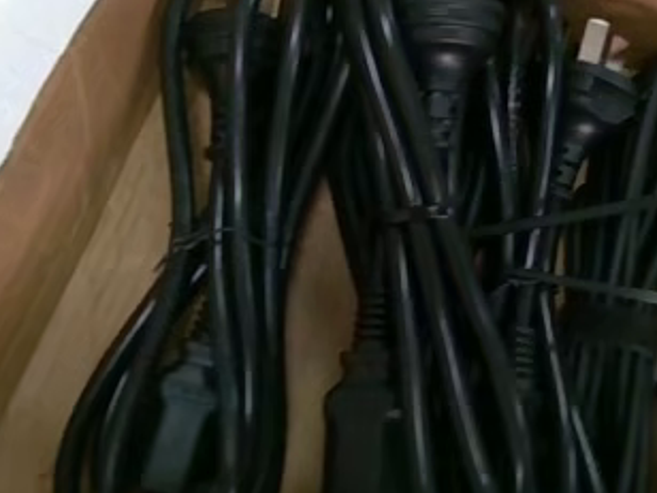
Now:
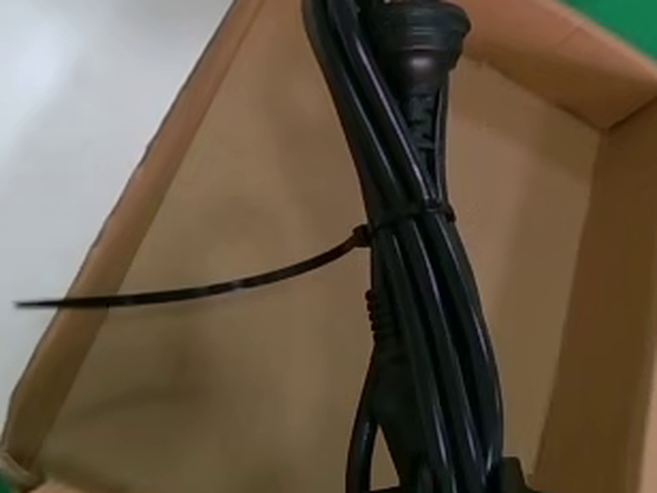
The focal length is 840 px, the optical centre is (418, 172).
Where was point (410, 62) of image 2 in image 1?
moved
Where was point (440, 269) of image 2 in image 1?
moved
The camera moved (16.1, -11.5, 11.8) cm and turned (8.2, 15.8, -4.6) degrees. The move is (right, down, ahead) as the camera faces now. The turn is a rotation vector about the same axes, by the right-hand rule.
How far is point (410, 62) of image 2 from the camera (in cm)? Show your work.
Same point in image 1: it moved, so can't triangulate
Depth by eye ≈ 15.7 cm
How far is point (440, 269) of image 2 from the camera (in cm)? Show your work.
Same point in image 1: it moved, so can't triangulate
Depth by eye ≈ 15.0 cm
